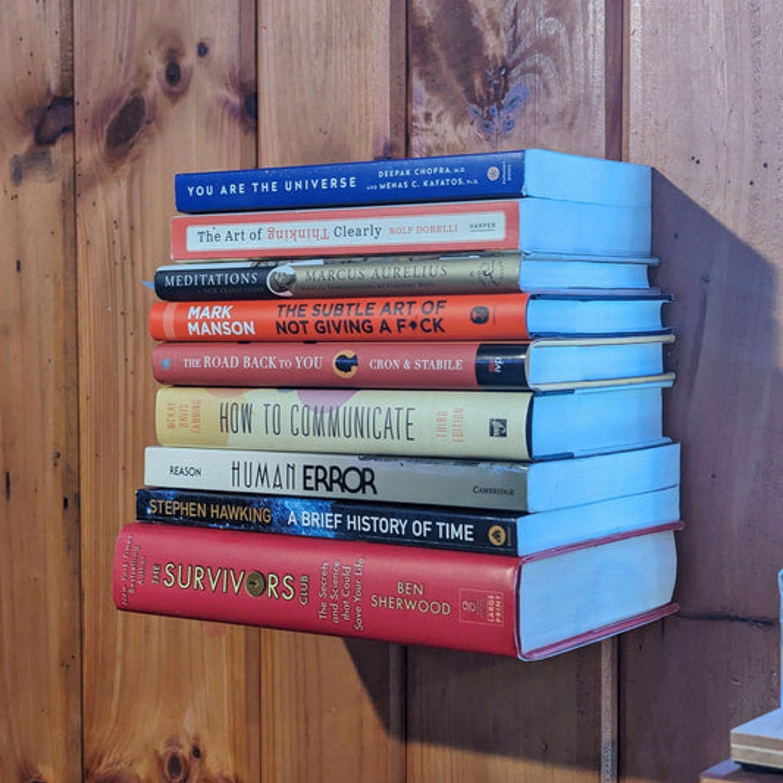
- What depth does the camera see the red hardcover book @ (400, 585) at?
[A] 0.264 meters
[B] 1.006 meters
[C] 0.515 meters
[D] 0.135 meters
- B
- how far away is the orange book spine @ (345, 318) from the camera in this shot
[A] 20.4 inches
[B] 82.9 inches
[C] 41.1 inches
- C
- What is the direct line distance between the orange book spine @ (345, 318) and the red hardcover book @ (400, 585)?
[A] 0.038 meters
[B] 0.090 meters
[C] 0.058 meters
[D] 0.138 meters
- D
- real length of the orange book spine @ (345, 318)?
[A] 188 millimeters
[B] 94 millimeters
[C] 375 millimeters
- A
